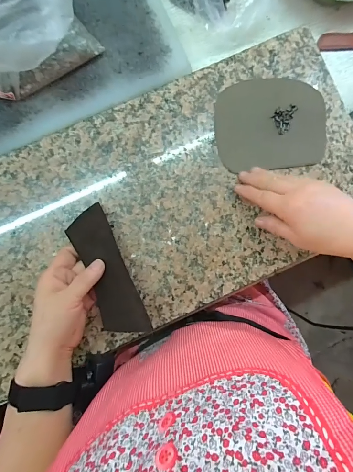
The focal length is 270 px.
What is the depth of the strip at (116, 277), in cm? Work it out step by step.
Endpoints: (84, 210), (135, 332)
True size ≈ 16.2 cm
Apparent size = sqrt((135 - 84)^2 + (332 - 210)^2) = 132 px
Distance from the camera = focal length * true size / apparent size = 270 * 16.2 / 132 = 33.1 cm
